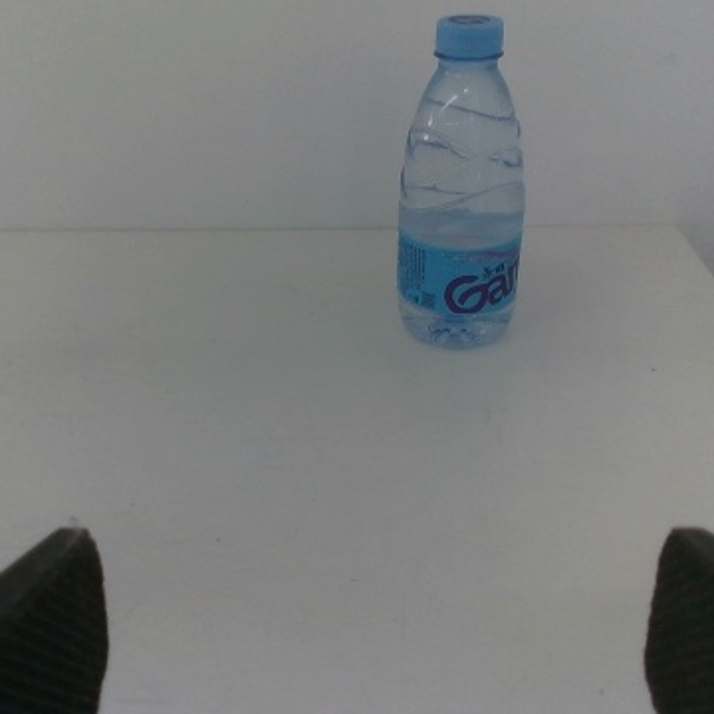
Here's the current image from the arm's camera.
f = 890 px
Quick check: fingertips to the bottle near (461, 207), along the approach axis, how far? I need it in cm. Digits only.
34
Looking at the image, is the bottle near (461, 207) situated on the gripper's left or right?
right
